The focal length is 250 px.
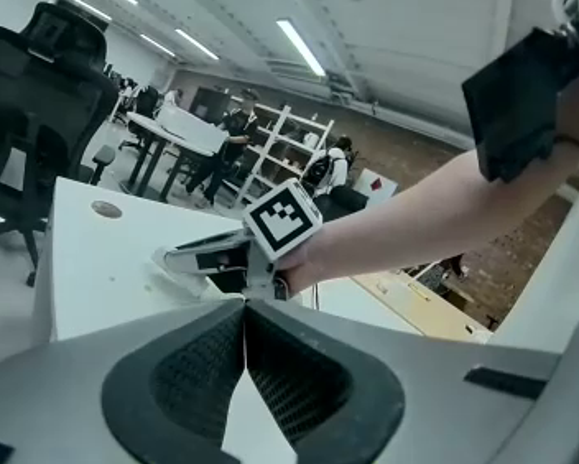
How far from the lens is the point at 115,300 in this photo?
0.778 ft

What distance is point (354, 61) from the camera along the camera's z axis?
10.394ft

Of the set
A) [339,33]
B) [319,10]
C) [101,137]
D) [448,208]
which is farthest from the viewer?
[101,137]

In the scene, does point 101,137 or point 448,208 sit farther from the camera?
point 101,137

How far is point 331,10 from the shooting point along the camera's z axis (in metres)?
2.219

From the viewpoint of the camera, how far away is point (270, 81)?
4.629 metres

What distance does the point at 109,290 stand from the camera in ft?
0.786

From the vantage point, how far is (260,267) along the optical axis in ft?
0.903

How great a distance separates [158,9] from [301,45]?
3585 millimetres

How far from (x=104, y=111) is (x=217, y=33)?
4.830 meters

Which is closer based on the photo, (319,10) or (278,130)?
(319,10)

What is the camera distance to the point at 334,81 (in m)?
3.920

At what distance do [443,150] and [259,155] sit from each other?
121.87 inches

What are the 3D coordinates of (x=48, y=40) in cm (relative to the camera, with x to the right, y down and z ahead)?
(-65.2, -50.7, 34.7)

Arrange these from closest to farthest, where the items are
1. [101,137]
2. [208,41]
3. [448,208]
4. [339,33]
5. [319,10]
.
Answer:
[448,208]
[319,10]
[339,33]
[101,137]
[208,41]

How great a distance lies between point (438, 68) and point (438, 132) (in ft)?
3.699

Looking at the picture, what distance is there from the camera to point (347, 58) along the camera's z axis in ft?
9.952

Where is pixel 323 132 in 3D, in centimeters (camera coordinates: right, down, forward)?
(62.1, -168.1, 406.6)

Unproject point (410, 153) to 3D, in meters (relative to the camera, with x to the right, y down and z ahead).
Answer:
(1.967, -1.170, 3.758)

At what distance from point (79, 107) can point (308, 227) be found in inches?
31.71

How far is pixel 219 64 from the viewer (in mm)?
4655

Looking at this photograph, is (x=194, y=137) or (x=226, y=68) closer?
(x=194, y=137)

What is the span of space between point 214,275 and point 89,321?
15.9 cm
